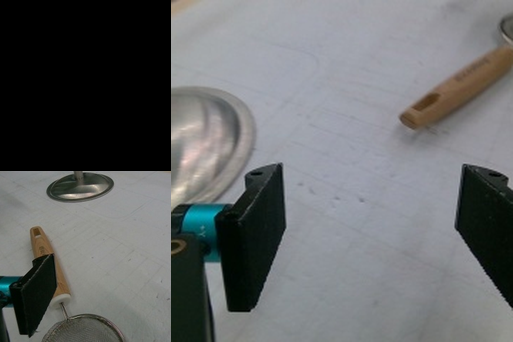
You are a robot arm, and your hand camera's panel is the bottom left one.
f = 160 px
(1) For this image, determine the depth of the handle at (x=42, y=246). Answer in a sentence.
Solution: The camera is separated from the handle at (x=42, y=246) by 18.5 cm.
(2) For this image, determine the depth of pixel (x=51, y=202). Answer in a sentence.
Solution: The camera is separated from pixel (x=51, y=202) by 30.7 cm.
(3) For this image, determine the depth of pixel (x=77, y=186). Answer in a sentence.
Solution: The camera is separated from pixel (x=77, y=186) by 32.6 cm.
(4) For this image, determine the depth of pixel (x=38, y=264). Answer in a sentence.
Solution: The camera is separated from pixel (x=38, y=264) by 8.5 cm.
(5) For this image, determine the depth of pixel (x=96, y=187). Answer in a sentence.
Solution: The camera is separated from pixel (x=96, y=187) by 31.6 cm.
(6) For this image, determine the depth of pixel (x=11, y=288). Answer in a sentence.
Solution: The camera is separated from pixel (x=11, y=288) by 6.6 cm.
